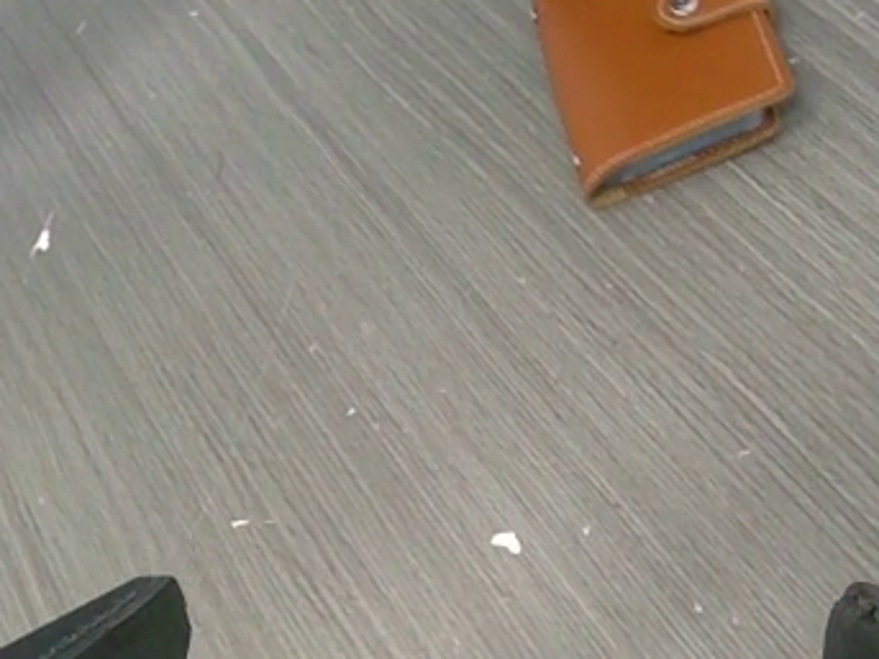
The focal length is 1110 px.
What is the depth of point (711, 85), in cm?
37.2
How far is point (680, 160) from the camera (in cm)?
38.6
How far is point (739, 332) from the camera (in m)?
0.363
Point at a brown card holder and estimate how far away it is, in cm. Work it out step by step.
Position in the image: (670, 73)
Edge pixels: (555, 89), (770, 6)
Span in the image = √((770 − 555)² + (89 − 6)²) = 230 px
Physical span ≈ 7.9 cm
Depth = focal length × physical span ÷ span in the image = 1110 × 7.9 ÷ 230 = 38.1 cm
